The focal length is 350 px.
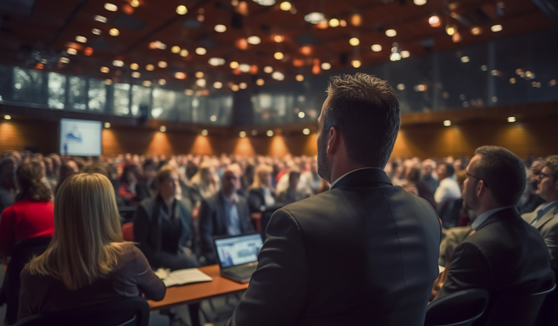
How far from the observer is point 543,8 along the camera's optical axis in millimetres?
8953

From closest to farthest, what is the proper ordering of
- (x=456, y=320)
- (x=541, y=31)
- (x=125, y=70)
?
(x=456, y=320), (x=541, y=31), (x=125, y=70)

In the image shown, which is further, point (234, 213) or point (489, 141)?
point (489, 141)

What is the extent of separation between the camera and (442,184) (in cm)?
566

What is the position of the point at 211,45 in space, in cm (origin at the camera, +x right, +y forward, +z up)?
(-239, 1230, 417)

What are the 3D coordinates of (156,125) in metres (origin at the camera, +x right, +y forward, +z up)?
(-6.05, 17.14, 1.84)

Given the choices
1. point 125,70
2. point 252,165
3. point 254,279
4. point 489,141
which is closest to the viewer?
point 254,279

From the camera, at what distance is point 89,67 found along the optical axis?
15.0m

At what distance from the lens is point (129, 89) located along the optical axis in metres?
16.4

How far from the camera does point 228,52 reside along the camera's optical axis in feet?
43.4

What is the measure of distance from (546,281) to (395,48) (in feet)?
38.0

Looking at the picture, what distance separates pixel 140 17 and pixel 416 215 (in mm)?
10893

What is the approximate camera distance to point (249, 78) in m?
17.6

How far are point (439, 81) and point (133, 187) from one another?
11.3 meters

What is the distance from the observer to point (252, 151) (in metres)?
20.5

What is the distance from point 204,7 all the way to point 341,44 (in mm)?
5145

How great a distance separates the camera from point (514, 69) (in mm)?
11195

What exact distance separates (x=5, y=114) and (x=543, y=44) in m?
18.8

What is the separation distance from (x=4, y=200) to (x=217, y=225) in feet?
9.95

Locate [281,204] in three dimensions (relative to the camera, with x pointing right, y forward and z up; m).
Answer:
(0.03, 5.25, -0.62)

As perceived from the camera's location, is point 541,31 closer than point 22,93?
Yes

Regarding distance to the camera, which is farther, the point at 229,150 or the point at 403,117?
the point at 229,150

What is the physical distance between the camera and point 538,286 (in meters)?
1.74
